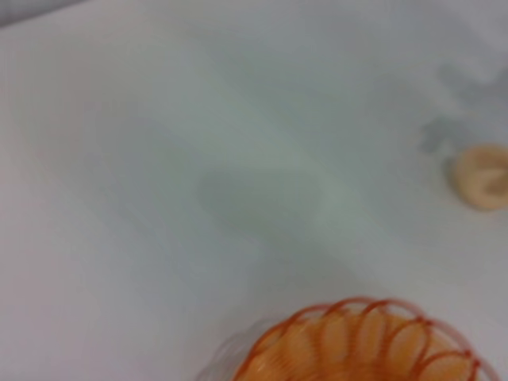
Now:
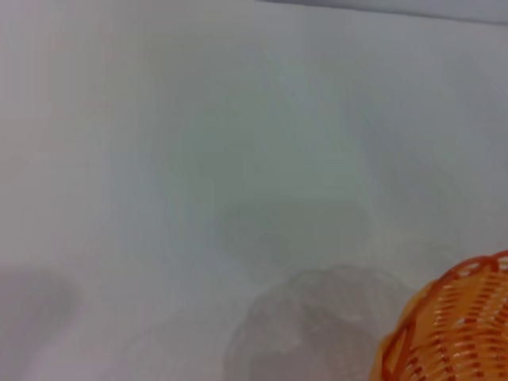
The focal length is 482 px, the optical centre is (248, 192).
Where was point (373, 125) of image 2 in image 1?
[236, 59]
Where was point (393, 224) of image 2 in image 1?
[276, 128]
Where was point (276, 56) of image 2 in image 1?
[136, 36]
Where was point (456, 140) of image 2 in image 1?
[308, 44]
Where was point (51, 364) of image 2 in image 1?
[59, 313]
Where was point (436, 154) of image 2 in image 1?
[295, 61]
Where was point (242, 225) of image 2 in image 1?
[158, 174]
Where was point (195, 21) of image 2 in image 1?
[58, 35]
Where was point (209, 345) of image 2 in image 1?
[165, 262]
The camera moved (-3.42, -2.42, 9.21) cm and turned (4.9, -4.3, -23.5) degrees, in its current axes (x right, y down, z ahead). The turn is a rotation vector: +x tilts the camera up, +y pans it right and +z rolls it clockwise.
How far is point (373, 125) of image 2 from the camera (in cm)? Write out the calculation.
Match in image 1: (236, 59)
Lens distortion: small
With the camera's turn undone = (236, 59) rotated by (-4.9, 4.3, 23.5) degrees = (316, 114)
Disparity in x = 316 − 373 = -57 px
Pixels from centre = 316 − 248 = 68 px
Depth = (focal length × move right − pixels from centre × move ahead) / disparity = (482 × (-3.42) − 68 × 9.21) / (-57) = (-1648.44 − 626.28) / (-57) = -2274.72 / (-57) = 39.9 cm
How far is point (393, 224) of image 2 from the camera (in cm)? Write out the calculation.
Match in image 1: (276, 128)
Lens distortion: small
With the camera's turn undone = (276, 128) rotated by (-4.9, 4.3, 23.5) degrees = (326, 192)
Disparity in x = 326 − 393 = -67 px
Pixels from centre = 326 − 248 = 78 px
Depth = (focal length × move right − pixels from centre × move ahead) / disparity = (482 × (-3.42) − 78 × 9.21) / (-67) = (-1648.44 − 718.38) / (-67) = -2366.82 / (-67) = 35.3 cm
